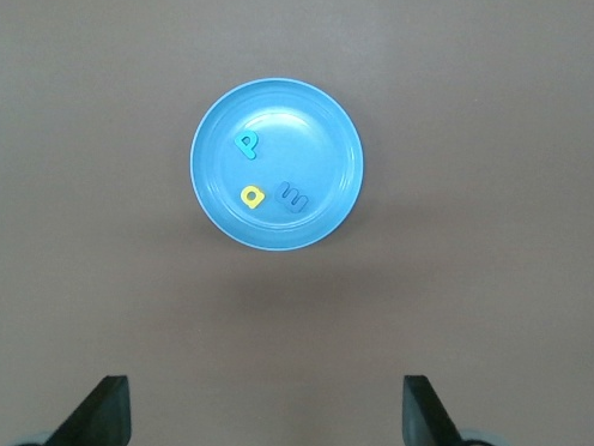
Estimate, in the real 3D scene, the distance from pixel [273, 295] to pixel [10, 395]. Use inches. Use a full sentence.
The estimated distance from pixel [10, 395] to pixel [273, 295] is 15.2 inches.

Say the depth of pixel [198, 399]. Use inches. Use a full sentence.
From where the picture was taken, pixel [198, 399] is about 24.5 inches away.

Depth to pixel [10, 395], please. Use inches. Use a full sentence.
The range from the camera to pixel [10, 395] is 24.6 inches.

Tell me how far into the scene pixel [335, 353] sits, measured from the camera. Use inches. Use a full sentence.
The estimated depth of pixel [335, 353] from the camera is 23.8 inches.

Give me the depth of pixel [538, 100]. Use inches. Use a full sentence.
From where the picture was taken, pixel [538, 100] is about 20.9 inches away.

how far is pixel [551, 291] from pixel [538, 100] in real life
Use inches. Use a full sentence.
The 3D distance between pixel [538, 100] and pixel [551, 291] comes to 9.4 inches.

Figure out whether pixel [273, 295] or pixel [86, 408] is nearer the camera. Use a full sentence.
Comparing pixel [86, 408] and pixel [273, 295], the smaller distance from the camera belongs to pixel [86, 408].

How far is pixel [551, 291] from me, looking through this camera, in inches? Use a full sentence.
Measured from the camera, pixel [551, 291] is 22.9 inches away.

